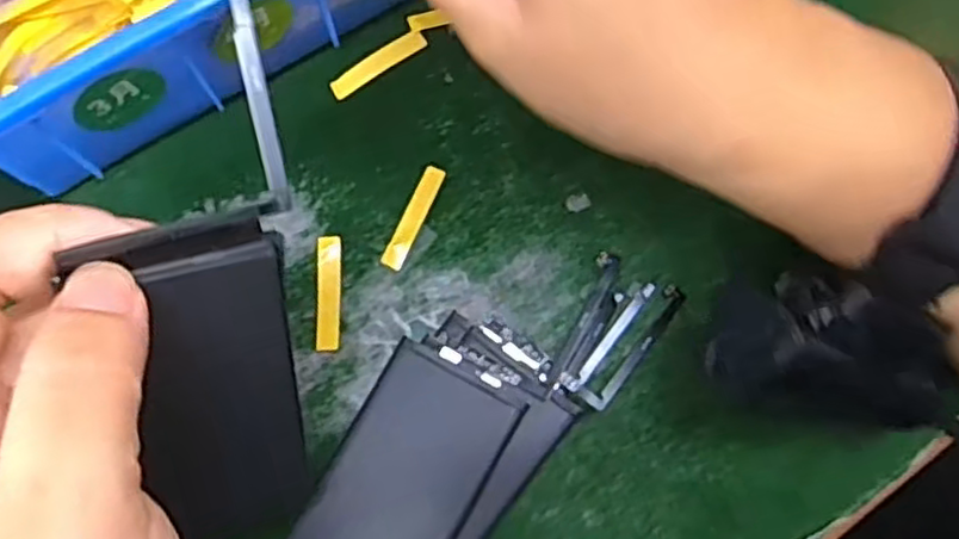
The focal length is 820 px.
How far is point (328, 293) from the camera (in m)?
0.27
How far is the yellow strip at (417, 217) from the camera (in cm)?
28.3
